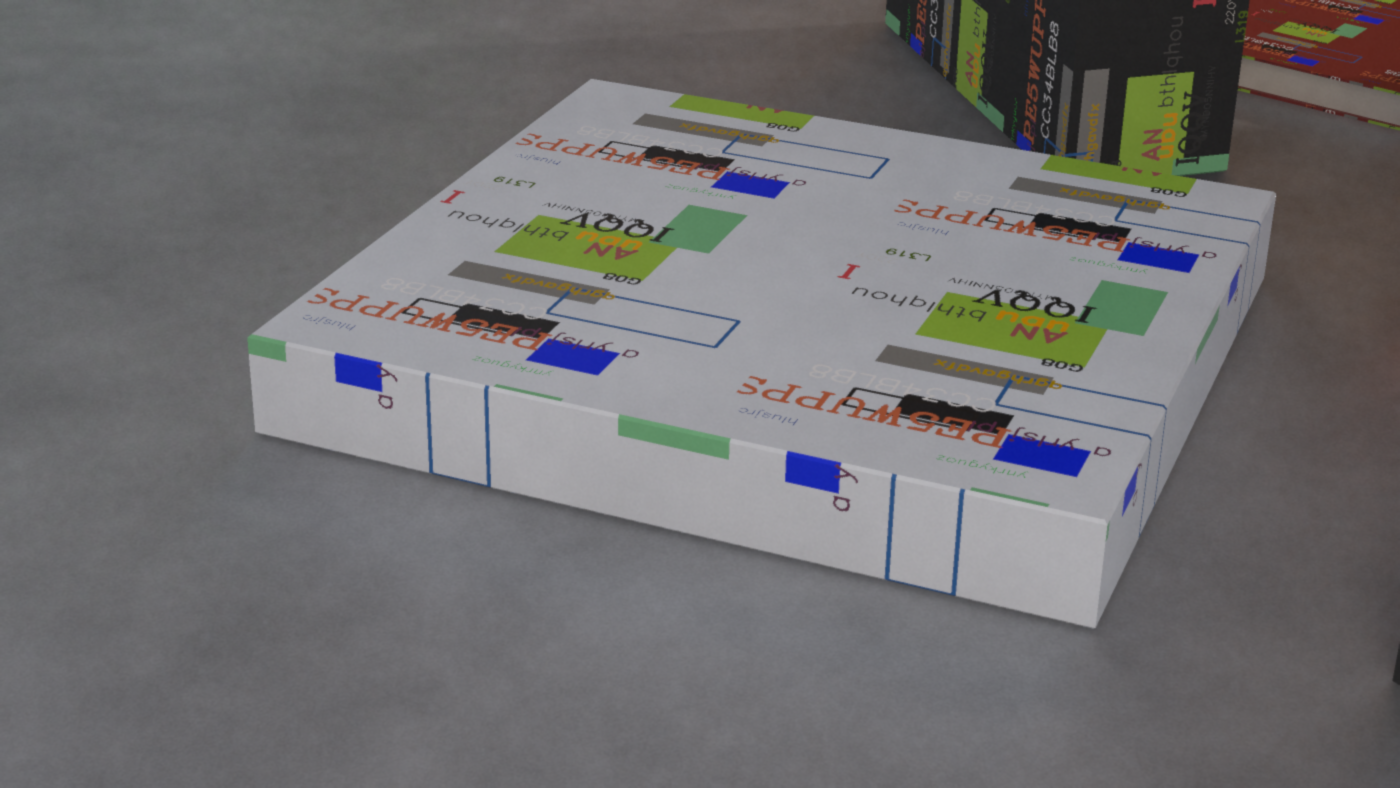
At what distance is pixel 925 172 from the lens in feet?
2.219

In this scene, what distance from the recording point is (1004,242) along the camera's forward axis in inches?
24.94

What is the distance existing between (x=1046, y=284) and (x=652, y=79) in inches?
9.86

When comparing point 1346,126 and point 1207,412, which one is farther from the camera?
point 1346,126

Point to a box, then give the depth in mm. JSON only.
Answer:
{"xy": [791, 340], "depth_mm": 579}

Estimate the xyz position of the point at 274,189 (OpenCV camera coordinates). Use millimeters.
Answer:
(-134, -64, 729)

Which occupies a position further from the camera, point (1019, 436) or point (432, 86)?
point (432, 86)

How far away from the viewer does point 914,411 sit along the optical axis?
1.796ft

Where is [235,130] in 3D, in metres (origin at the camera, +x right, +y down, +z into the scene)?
(-0.154, -0.088, 0.772)

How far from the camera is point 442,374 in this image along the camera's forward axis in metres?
0.560

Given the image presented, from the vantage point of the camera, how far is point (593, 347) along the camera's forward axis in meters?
0.574

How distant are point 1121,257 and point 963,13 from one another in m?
0.200

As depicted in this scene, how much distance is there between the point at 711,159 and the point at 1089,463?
0.644 ft

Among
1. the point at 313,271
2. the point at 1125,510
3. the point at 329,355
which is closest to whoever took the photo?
the point at 1125,510

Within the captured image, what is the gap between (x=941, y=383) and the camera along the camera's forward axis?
0.560 meters

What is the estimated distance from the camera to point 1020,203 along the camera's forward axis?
2.157 feet

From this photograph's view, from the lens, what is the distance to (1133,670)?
19.86 inches

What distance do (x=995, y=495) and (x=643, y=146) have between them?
217mm
